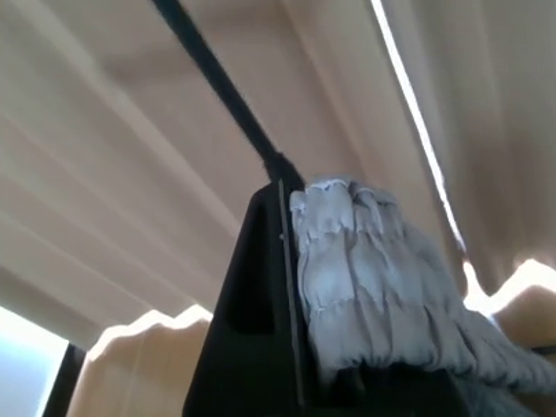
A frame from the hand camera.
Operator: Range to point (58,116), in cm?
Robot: 85.2 centimetres
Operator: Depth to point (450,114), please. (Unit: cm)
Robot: 77.3 centimetres
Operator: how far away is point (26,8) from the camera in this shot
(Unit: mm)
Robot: 689 millimetres
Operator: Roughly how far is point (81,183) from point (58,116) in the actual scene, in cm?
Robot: 19.6 centimetres
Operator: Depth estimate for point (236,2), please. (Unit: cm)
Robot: 64.4 centimetres
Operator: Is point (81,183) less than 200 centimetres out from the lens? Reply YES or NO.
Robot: YES
